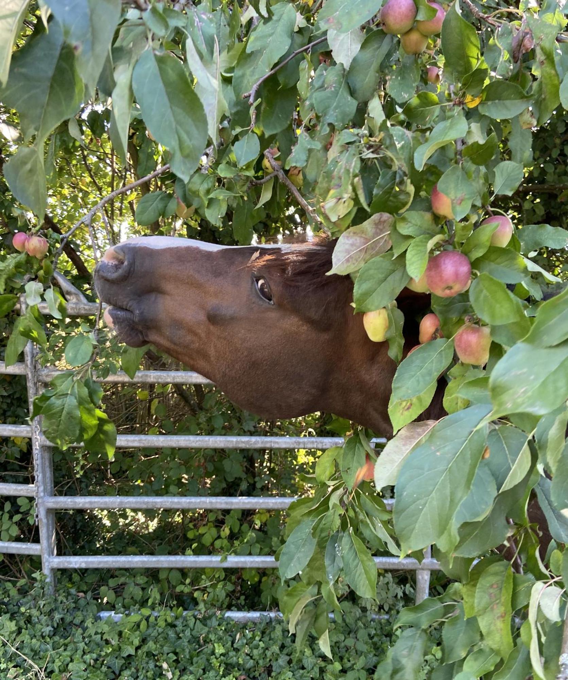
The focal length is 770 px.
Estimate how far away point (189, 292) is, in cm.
157.6
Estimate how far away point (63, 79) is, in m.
0.850
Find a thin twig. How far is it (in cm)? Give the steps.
Pixel: (103, 204)
Endpoints: (53, 258), (168, 163)
Size in the image = √((168 − 53)² + (258 − 163)²) = 149 px
Actual size ≈ 32.6 cm
Distance = focal length × actual size ÷ size in the image = 770 × 32.6 ÷ 149 = 168.5 cm
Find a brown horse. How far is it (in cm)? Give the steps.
Pixel: (257, 323)
Endpoints: (100, 266), (442, 391)
Size in the image = √((442 − 100)² + (391 − 266)²) = 364 px
Actual size ≈ 74.4 cm
Distance = focal length × actual size ÷ size in the image = 770 × 74.4 ÷ 364 = 157.4 cm
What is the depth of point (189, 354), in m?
1.620
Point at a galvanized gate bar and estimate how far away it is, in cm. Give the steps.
Pixel: (210, 563)
Endpoints: (49, 560), (438, 563)
Size in the image = √((438 − 49)² + (563 − 560)²) = 389 px
Actual size ≈ 145.9 cm
Distance = focal length × actual size ÷ size in the image = 770 × 145.9 ÷ 389 = 288.8 cm
